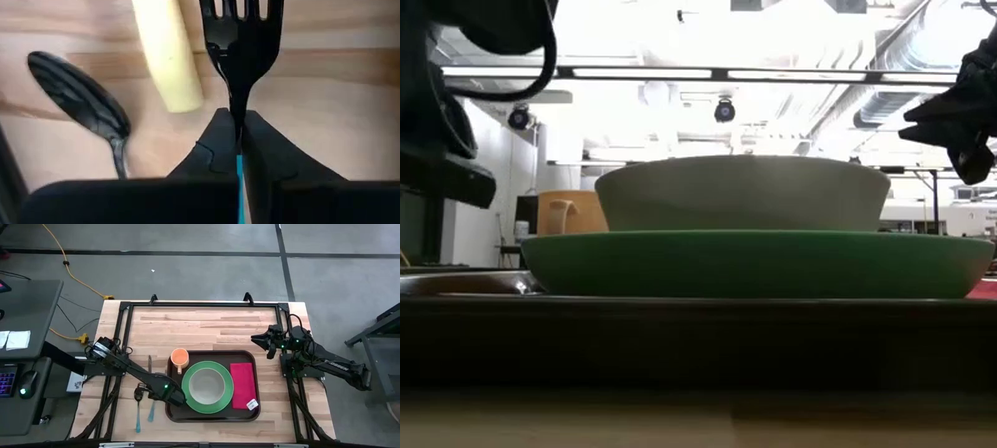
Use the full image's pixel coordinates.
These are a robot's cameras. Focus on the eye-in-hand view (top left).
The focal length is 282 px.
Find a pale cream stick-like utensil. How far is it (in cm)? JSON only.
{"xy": [157, 13], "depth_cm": 11.3}
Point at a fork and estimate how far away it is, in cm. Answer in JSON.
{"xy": [241, 47], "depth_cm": 9.3}
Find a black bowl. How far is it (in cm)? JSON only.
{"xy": [80, 94], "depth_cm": 13.8}
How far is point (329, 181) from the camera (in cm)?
5.6
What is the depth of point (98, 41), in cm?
14.0
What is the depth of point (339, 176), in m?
0.06
